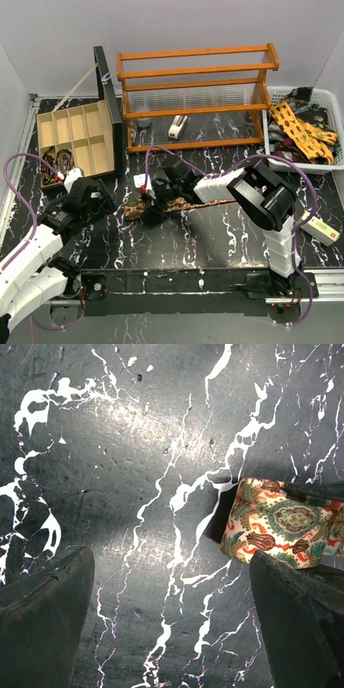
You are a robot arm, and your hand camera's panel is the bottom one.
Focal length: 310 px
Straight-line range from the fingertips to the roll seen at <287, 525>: 0.090 metres.
